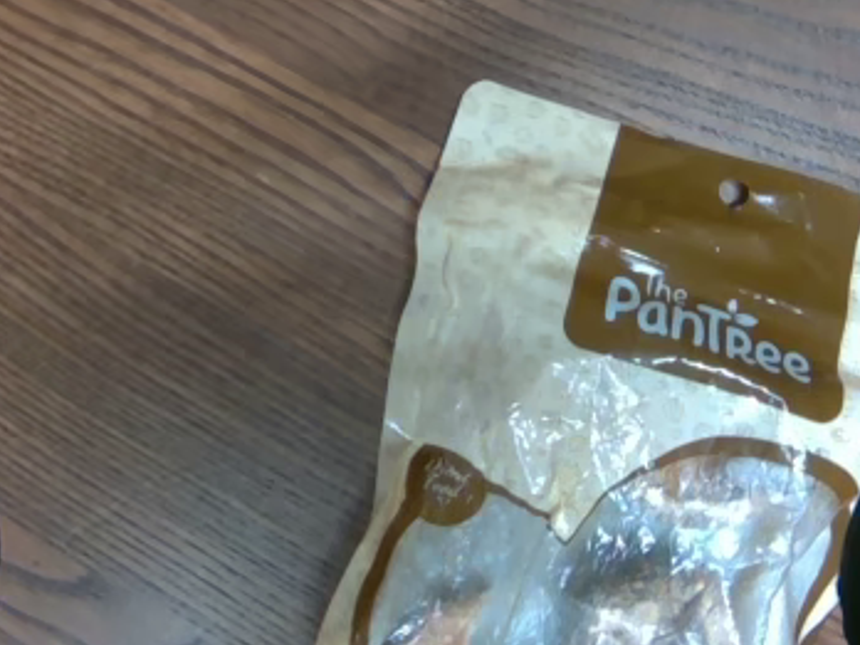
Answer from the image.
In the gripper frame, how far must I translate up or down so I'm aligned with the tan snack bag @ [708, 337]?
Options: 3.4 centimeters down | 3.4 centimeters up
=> 3.4 centimeters down
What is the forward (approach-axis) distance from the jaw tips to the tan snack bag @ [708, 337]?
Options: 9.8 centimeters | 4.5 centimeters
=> 9.8 centimeters
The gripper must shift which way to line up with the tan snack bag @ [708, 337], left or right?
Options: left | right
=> right
